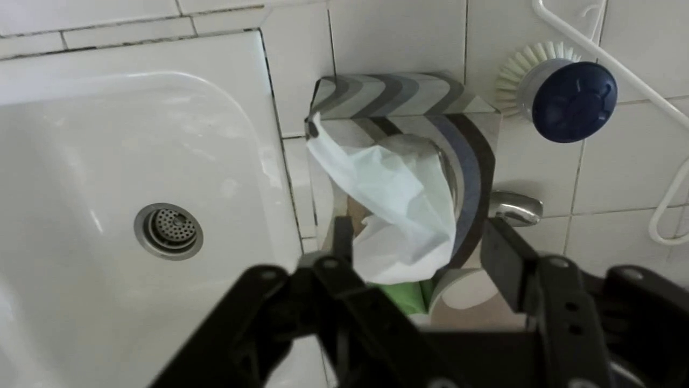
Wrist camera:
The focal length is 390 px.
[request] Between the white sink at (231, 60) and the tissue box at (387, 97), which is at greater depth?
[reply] The white sink.
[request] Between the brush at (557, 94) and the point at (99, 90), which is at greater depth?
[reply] The point at (99, 90).
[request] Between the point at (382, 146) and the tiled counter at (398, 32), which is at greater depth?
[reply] The tiled counter at (398, 32).
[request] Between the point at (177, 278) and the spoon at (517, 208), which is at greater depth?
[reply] The point at (177, 278).
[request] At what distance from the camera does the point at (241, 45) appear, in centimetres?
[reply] 33.0 centimetres.
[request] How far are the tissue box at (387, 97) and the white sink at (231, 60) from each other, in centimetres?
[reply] 15.1 centimetres.
